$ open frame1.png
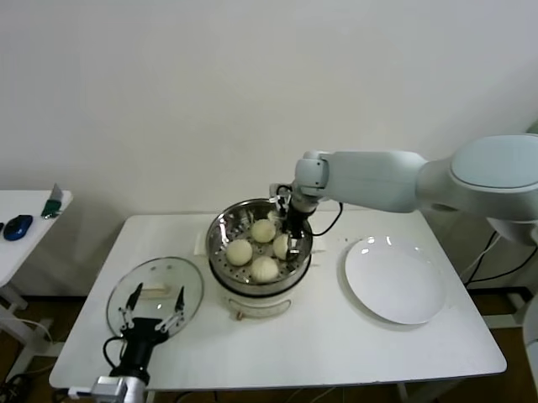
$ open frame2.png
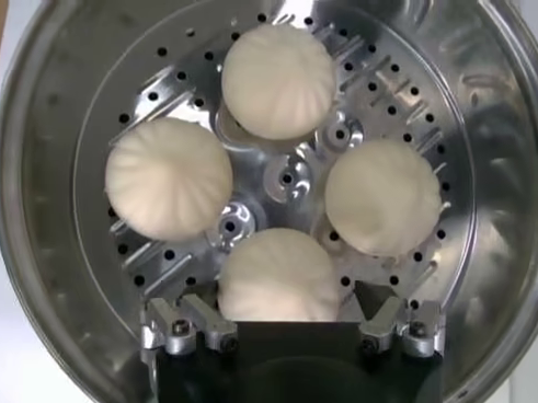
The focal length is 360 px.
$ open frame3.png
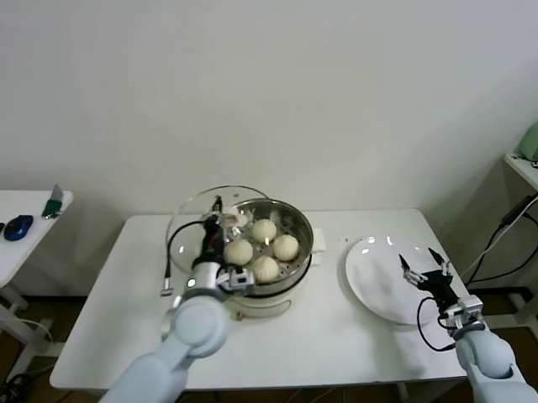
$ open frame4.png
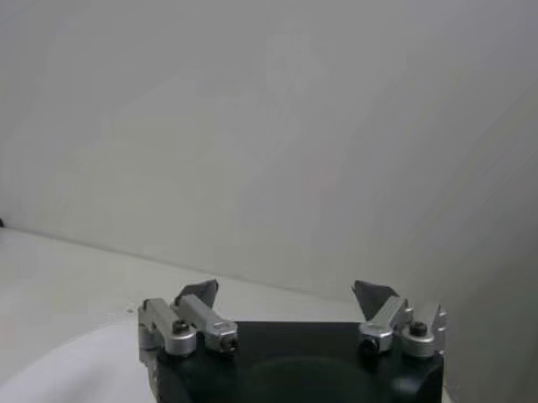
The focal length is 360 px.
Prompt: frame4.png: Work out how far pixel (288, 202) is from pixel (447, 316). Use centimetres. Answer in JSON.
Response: {"estimate_cm": 29.7}

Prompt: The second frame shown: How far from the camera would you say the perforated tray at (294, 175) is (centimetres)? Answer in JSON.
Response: {"estimate_cm": 25.1}

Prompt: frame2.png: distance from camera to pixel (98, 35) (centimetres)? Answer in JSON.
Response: {"estimate_cm": 21.8}

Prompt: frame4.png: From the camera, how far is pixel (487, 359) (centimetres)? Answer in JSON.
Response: {"estimate_cm": 54.3}

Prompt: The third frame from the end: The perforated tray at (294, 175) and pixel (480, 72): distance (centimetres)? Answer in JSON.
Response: {"estimate_cm": 13.5}

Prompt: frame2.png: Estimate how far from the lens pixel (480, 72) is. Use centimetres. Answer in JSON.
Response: {"estimate_cm": 22.6}

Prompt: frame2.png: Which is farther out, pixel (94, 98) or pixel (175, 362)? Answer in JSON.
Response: {"estimate": "pixel (94, 98)"}

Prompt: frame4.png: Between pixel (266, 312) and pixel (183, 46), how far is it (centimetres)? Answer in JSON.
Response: {"estimate_cm": 39.1}

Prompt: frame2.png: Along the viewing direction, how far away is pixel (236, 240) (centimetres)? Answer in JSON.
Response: {"estimate_cm": 24.5}

